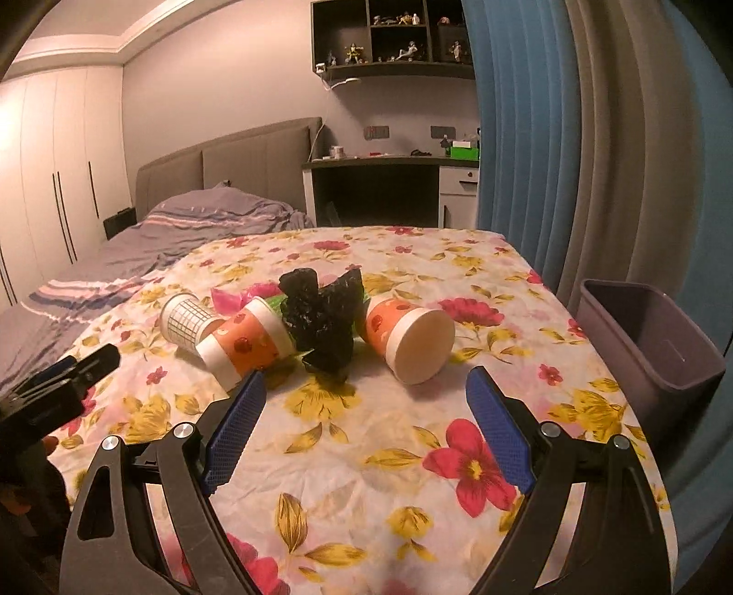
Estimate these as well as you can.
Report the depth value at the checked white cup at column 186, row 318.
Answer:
about 26.6cm
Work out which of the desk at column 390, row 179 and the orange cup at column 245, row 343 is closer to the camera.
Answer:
the orange cup
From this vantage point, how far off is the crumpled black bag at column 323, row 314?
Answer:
about 25.0cm
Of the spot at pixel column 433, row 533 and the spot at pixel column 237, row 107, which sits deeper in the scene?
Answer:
the spot at pixel column 237, row 107
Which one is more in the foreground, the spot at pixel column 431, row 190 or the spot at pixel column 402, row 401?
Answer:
the spot at pixel column 402, row 401
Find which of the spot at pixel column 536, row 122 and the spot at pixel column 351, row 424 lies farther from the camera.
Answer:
the spot at pixel column 536, row 122
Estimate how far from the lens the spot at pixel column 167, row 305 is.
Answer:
about 27.6cm
